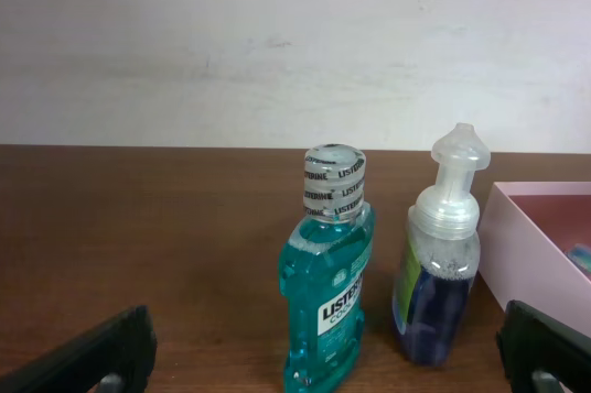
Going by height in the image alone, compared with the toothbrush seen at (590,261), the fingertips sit lower.
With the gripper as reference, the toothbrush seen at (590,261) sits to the right.
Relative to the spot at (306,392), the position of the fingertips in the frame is higher.
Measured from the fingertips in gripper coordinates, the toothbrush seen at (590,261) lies 279 mm right, 159 mm down and 241 mm forward.
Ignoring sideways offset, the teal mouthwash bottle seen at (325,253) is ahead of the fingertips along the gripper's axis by 79 mm.
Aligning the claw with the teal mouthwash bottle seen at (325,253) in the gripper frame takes 2 mm left and 34 mm down.
